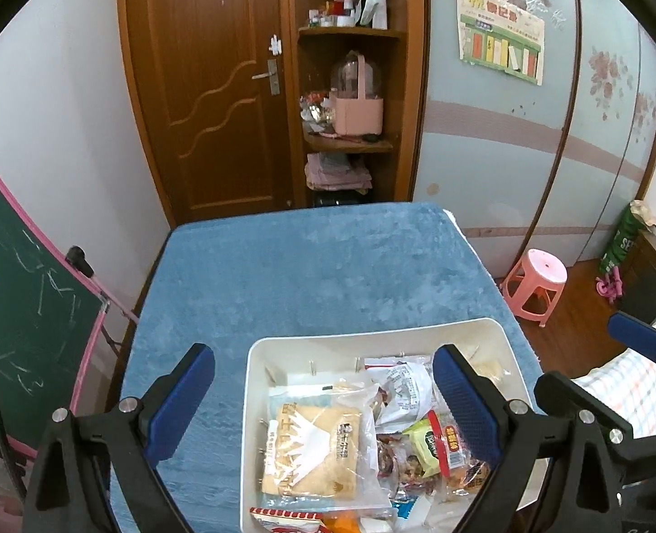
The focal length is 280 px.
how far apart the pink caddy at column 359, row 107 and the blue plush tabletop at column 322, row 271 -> I'd say 68.8cm.
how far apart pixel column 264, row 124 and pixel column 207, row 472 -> I'd say 145.8cm.
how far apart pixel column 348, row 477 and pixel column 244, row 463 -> I'd say 9.8cm.
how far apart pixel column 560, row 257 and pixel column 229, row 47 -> I'd say 223.6cm.
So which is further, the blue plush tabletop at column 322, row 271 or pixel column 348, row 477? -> It would be the blue plush tabletop at column 322, row 271.
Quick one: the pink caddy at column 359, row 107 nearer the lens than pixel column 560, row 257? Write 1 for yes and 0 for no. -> 1
